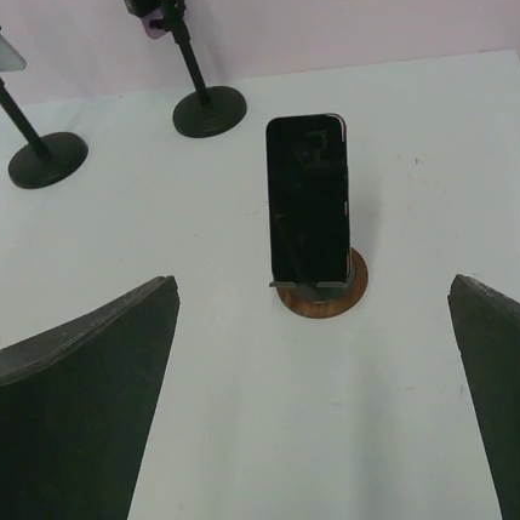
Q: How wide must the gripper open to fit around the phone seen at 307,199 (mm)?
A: Maybe 69mm.
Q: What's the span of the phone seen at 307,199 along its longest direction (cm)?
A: I make the phone seen at 307,199 about 16.9cm.
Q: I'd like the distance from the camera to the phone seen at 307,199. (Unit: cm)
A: It's about 41.0cm away.
